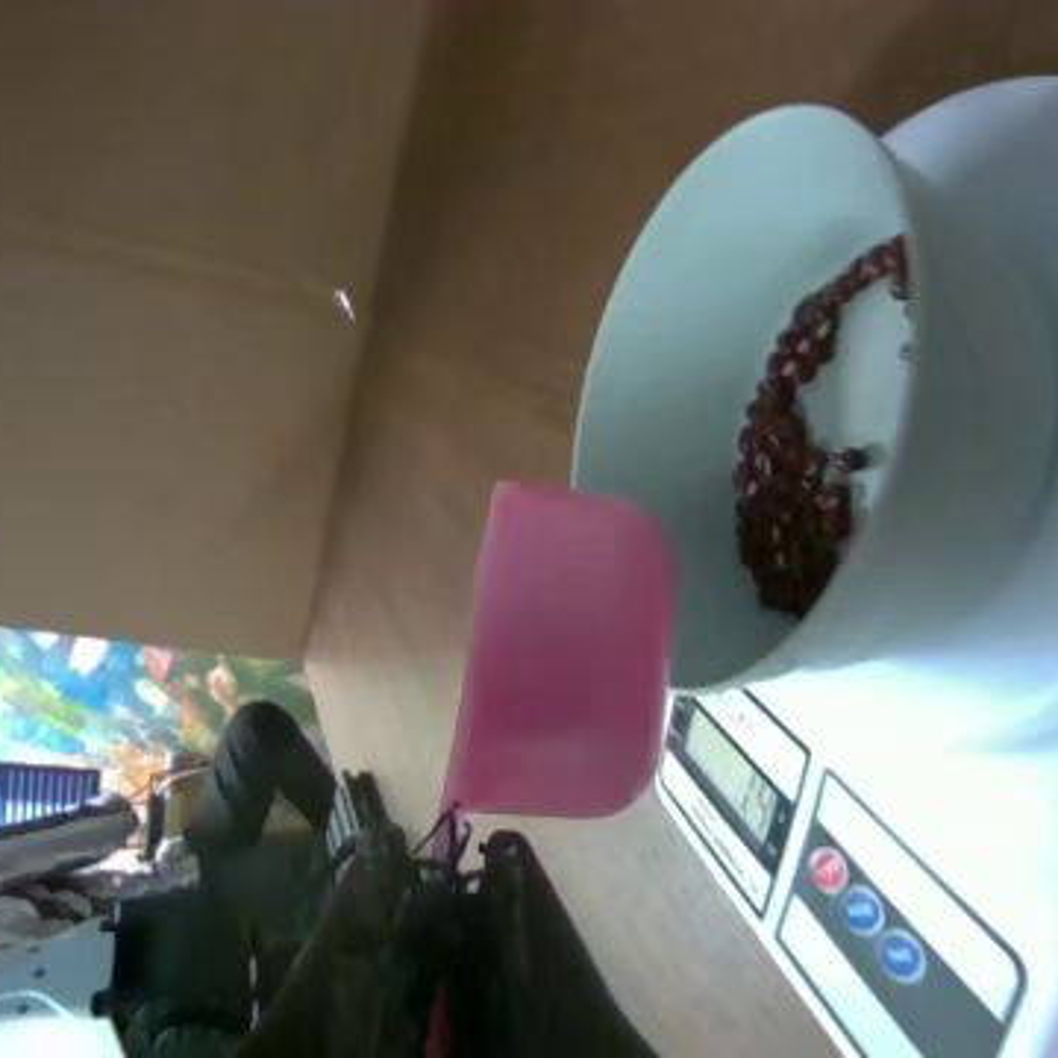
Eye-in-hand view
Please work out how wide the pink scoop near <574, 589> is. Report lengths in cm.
2.3

